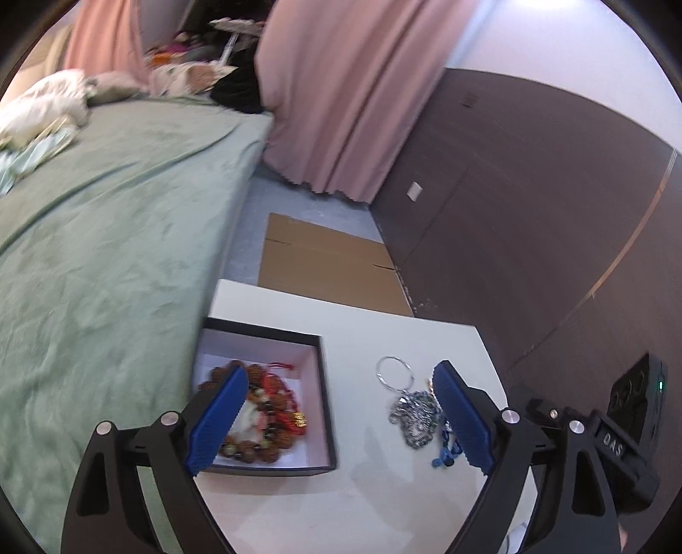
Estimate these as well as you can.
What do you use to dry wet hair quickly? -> A hair dryer
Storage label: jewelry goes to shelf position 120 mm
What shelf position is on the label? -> The label gives a shelf position of 120 mm.
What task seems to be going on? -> Sorting jewelry into a box
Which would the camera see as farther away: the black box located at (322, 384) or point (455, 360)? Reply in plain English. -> Point (455, 360) is further away.
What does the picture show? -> A gripper with blue pads reaches over a white table holding a box of beads and a pile of silvery jewelry, beside a bed with a green cover.
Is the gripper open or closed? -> The gripper is open.
